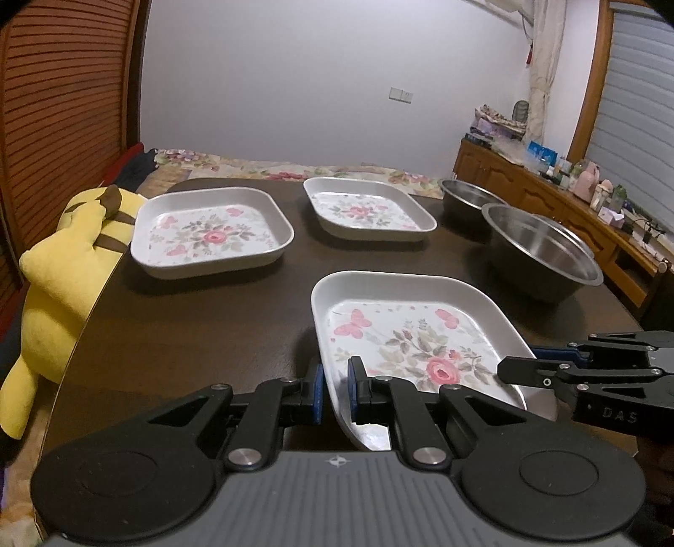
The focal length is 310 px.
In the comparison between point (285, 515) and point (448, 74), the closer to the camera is point (285, 515).
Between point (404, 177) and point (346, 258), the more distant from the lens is point (404, 177).
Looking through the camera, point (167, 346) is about 0.18 m away.
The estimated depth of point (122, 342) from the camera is 0.17 m.
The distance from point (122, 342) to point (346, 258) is 0.21 m.
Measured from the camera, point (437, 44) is 1.66 m away.
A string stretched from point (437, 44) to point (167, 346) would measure 2.49 m.
